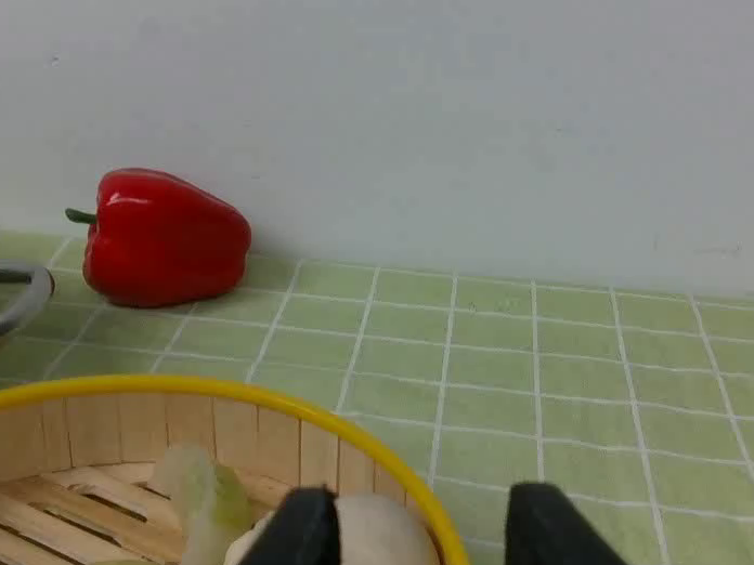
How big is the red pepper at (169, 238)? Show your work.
Real span ≈ 8.8 cm
Opposite edges: (88, 238), (250, 238)
Apparent span = 250 - 88 = 162 px
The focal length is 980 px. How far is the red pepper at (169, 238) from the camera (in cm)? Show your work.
Depth = focal length × real span / apparent span = 980 × 8.8 / 162 = 53.2 cm
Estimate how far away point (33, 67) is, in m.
0.577
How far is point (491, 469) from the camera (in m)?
0.432
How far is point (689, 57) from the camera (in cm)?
53.5
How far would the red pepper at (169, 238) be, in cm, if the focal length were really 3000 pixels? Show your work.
Depth = focal length × real span / apparent span = 3000 × 8.8 / 162 = 163.0 cm
